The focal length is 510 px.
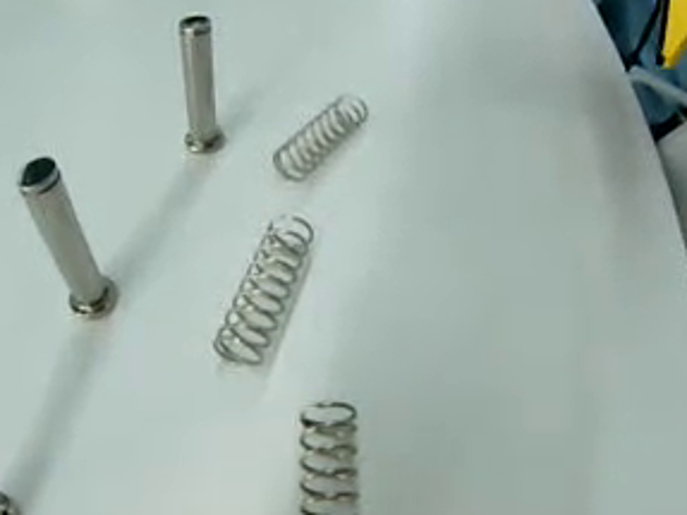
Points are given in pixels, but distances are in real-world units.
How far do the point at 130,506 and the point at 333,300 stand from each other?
0.294 ft

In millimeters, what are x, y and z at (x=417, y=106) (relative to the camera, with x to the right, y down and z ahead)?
(37, -76, 244)

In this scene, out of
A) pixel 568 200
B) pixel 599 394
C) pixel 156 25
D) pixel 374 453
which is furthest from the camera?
pixel 156 25

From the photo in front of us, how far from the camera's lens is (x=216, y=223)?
7.09 inches

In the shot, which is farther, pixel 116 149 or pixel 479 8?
pixel 479 8

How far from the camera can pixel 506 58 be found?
29.9cm

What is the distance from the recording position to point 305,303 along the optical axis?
0.536 feet

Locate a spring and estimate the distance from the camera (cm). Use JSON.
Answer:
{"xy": [331, 480], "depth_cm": 12.8}

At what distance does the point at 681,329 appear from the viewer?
0.590 feet

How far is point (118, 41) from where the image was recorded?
0.869ft

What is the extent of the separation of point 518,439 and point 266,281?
0.308ft

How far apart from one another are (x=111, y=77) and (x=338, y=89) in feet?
0.390

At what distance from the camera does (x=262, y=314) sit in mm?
156

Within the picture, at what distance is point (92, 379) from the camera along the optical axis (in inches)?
5.38

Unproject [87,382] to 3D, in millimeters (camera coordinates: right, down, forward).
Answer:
(-77, 35, 136)

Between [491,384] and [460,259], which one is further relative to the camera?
[460,259]

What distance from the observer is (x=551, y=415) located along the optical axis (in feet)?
0.486

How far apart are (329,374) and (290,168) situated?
8.6 centimetres
